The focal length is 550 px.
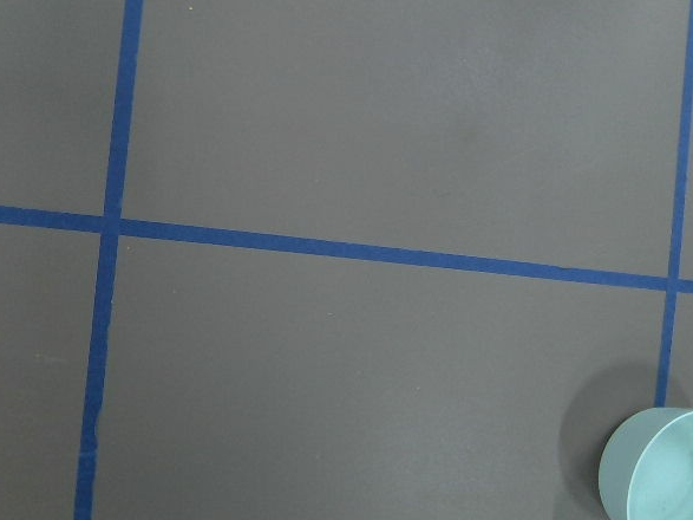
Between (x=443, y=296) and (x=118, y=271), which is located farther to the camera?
(x=443, y=296)

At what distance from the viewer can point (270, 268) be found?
0.345 meters

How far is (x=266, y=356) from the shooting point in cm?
34.6

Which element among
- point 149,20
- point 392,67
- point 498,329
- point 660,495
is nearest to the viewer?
point 149,20

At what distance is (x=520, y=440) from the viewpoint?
39.0 cm

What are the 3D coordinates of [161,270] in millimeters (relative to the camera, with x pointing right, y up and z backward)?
(-112, -6, -330)

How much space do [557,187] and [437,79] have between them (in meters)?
0.115

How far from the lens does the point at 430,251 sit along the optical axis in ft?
1.212

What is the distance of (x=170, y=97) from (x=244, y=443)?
218 millimetres

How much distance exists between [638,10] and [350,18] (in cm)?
21.9

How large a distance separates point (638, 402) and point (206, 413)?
31.4cm

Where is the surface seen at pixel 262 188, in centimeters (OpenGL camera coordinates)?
(-5.2, 4.5, -34.2)

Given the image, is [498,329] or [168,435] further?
[498,329]

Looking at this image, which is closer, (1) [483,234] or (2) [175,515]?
(2) [175,515]

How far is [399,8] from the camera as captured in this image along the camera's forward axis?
35.8 cm

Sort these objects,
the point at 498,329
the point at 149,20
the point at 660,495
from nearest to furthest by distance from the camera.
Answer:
the point at 149,20, the point at 498,329, the point at 660,495

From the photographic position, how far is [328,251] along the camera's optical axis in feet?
1.160

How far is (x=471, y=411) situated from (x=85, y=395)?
0.248m

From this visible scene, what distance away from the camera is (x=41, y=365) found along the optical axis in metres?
0.316

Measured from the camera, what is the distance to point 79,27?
0.315 metres

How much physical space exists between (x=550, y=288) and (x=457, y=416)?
112mm

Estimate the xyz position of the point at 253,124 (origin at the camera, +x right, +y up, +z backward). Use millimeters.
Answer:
(-58, 84, -340)

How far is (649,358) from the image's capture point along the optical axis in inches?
16.25
